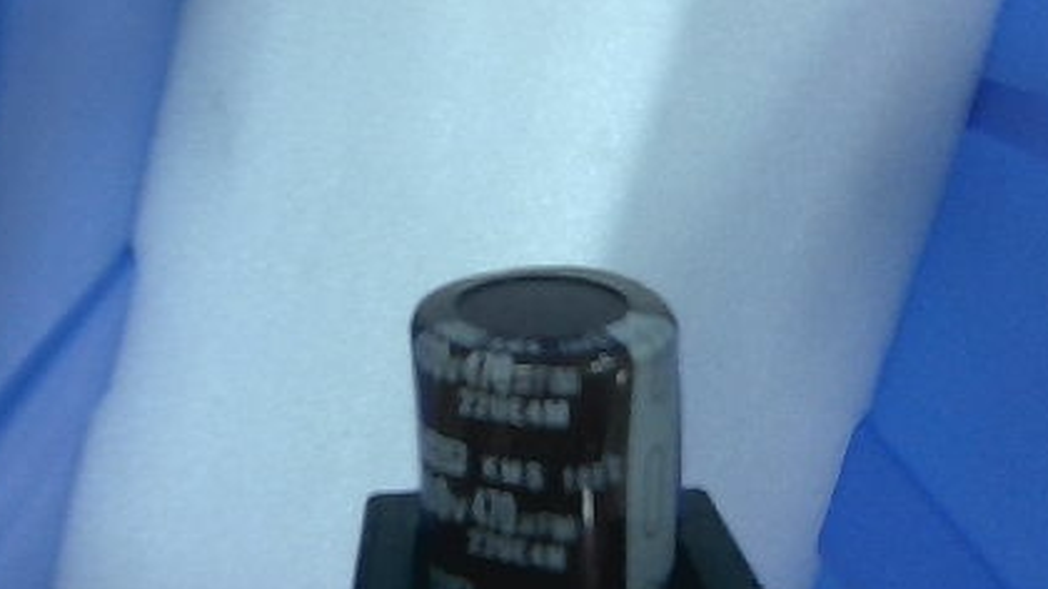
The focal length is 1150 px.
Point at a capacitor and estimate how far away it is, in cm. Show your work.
Position in the image: (542, 365)
Edge pixels: (420, 500), (674, 500)
Size in the image = 674 - 420 = 254 px
Physical size ≈ 3.0 cm
Distance from the camera = focal length × physical size / size in the image = 1150 × 3.0 / 254 = 13.6 cm
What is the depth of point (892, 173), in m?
0.29
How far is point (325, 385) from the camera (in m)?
0.29
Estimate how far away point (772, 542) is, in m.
0.31
